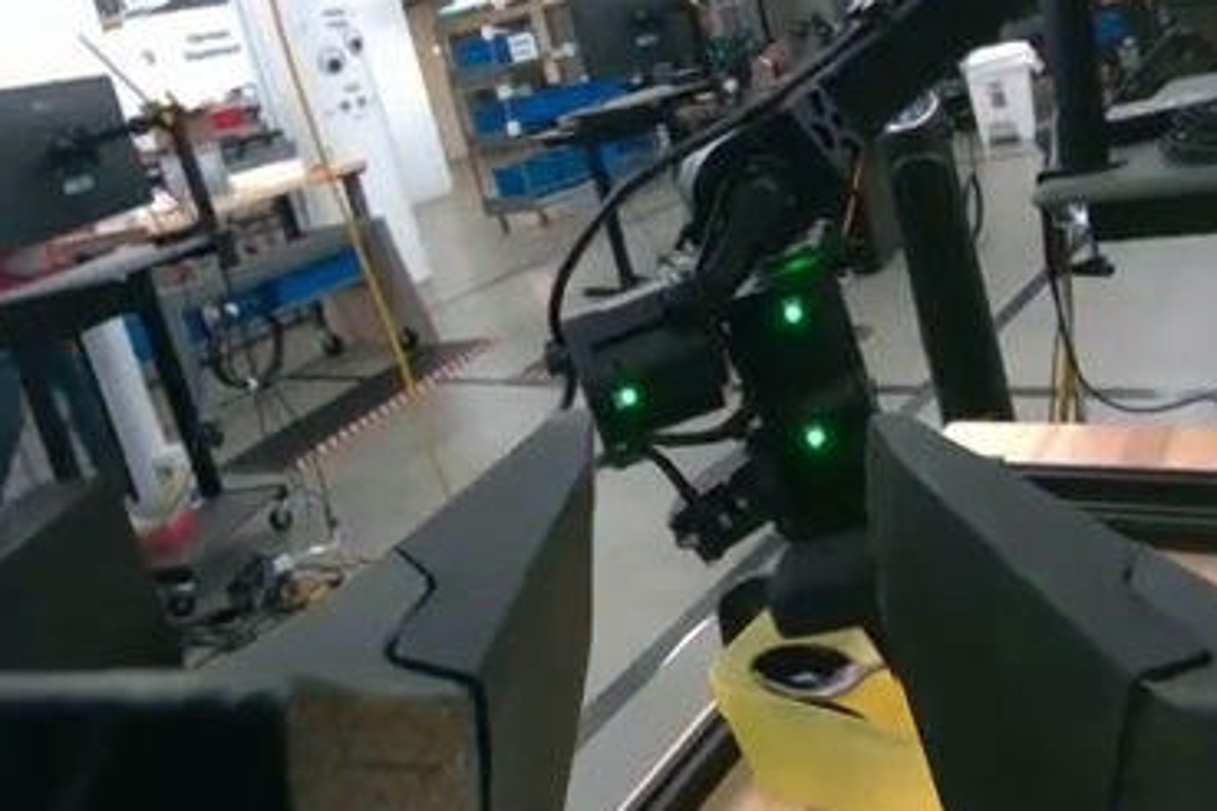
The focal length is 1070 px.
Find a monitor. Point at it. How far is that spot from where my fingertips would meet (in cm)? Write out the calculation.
Where the fingertips would meet: pixel (735, 456), depth ≈ 11.0 cm
Monitor: pixel (37, 140), depth ≈ 292.6 cm
Ahead = object depth - fingertip depth = 292.6 - 11.0 = 281.6 cm
Right of the fingertips ≈ -165.9 cm
Down from the fingertips ≈ -37.7 cm
Distance = sqrt(ahead^2 + right^2 + down^2) = sqrt(281.6^2 + (-165.9)^2 + (-37.7)^2) = 329.0 cm
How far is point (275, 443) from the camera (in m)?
4.220
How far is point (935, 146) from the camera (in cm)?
198.4
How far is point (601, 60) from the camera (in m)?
4.793
